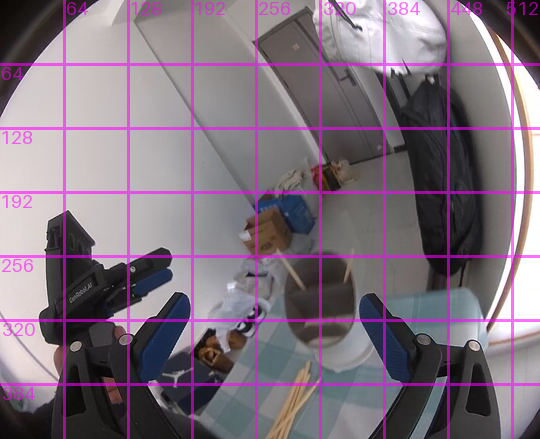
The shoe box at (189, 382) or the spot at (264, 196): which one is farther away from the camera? spot at (264, 196)
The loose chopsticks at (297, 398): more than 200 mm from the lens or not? yes
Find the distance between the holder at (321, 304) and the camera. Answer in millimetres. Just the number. 285
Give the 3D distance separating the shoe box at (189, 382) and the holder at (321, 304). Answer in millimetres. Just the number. 794
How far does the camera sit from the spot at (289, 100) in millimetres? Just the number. 2082
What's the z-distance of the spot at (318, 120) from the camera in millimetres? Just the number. 2156
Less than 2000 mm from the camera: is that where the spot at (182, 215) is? yes
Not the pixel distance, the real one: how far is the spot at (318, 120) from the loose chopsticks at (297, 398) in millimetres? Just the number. 2527
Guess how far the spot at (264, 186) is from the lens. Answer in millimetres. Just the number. 1654
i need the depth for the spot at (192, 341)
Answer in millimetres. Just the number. 1002
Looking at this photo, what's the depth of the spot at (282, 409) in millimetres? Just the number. 255
